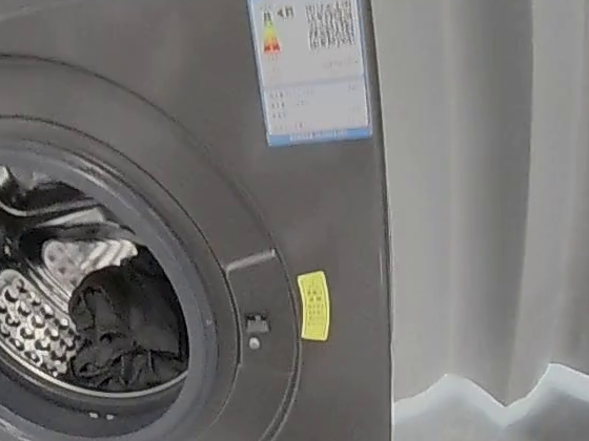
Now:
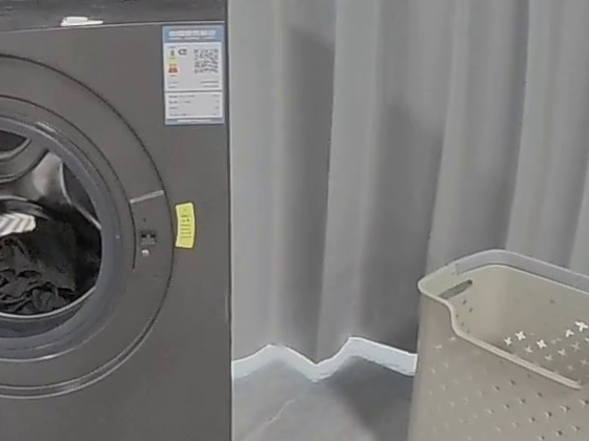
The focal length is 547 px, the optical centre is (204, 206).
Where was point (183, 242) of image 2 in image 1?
[311, 330]
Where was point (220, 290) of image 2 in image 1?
[375, 395]
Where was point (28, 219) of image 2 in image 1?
[124, 251]
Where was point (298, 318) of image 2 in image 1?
[484, 347]
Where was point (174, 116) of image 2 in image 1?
[281, 128]
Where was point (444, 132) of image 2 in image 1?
out of view
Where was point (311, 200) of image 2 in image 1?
[504, 196]
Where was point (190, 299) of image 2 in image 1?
[328, 407]
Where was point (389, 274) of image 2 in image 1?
out of view
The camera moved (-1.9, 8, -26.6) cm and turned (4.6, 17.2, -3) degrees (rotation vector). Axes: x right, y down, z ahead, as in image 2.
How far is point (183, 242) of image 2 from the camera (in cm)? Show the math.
Match in image 1: (311, 330)
Lens distortion: small
With the camera's turn undone = (311, 330) rotated by (-4.6, -17.2, 3) degrees = (138, 377)
Disparity in y = 377 − 242 = 135 px
Pixels from centre = 377 − 206 = 171 px
Depth = (focal length × move down − pixels from centre × move ahead) ÷ disparity = (547 × 8 − 171 × (-26.6)) ÷ 135 = (4376 − (-4548.6)) ÷ 135 = 8924.6 ÷ 135 = 66.1 cm
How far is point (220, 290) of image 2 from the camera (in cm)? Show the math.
Match in image 1: (375, 395)
Lens distortion: too large to triangulate
Estimated depth ≈ 67.7 cm
